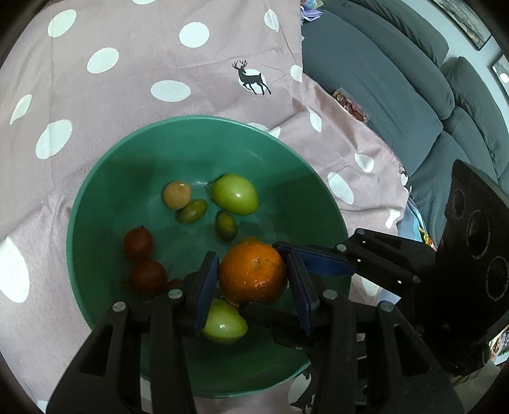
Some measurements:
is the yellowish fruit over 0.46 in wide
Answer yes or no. Yes.
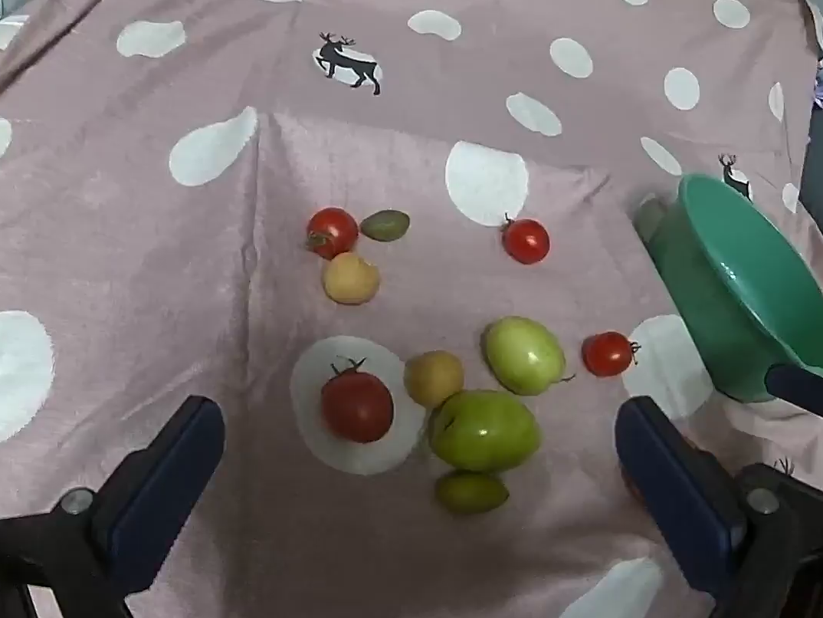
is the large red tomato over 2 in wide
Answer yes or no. No.
